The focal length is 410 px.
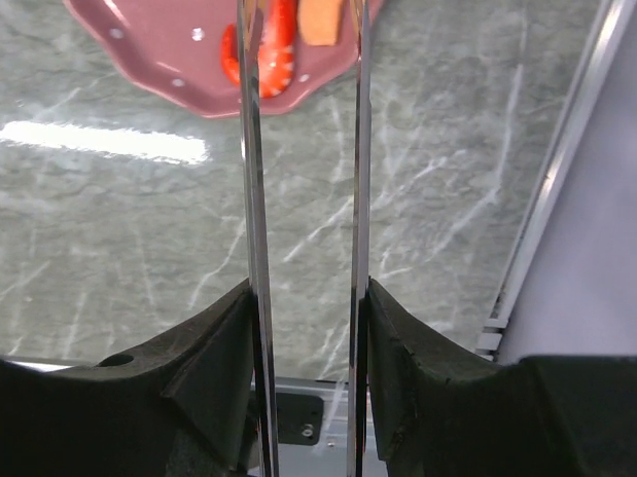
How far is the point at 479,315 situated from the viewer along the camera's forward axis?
373 mm

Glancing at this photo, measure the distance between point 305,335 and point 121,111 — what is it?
24.4 centimetres

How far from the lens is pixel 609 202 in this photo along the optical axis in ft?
0.974

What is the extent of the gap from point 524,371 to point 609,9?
0.324m

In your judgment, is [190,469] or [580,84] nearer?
[190,469]

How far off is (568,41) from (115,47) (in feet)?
0.965

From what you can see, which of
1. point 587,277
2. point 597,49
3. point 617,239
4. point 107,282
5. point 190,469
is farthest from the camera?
point 107,282

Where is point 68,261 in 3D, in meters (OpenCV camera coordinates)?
(-0.216, 0.020, 0.350)

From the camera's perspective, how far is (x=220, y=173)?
1.019 ft

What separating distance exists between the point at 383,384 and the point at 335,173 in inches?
9.15

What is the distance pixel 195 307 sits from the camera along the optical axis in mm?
372

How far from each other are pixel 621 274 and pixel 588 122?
0.115 metres

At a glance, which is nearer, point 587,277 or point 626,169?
point 626,169

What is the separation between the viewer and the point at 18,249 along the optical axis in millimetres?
345

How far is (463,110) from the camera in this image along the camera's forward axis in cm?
28.6

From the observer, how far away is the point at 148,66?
262 mm

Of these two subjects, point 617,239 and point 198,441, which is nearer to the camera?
point 198,441

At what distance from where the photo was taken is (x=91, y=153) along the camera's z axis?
0.999ft

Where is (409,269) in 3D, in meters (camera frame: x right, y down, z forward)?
(0.078, 0.027, 0.350)

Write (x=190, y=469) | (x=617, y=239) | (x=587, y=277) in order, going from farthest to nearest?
(x=587, y=277)
(x=617, y=239)
(x=190, y=469)

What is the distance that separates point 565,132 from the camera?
293 millimetres

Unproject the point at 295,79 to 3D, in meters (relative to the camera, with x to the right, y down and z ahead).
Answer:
(-0.015, -0.104, 0.264)
